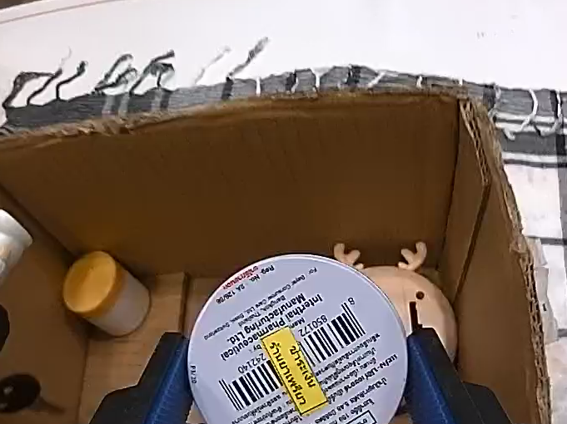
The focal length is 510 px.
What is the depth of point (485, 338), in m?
0.184
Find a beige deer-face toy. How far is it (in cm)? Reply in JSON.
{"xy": [426, 296], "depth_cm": 24.4}
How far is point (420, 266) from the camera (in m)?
0.268
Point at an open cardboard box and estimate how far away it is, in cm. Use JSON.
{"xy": [222, 155], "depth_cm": 21.1}
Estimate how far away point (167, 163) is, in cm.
21.6
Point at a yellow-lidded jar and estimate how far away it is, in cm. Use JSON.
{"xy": [106, 292], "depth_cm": 27.0}
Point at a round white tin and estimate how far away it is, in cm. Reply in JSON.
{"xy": [297, 362], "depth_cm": 10.6}
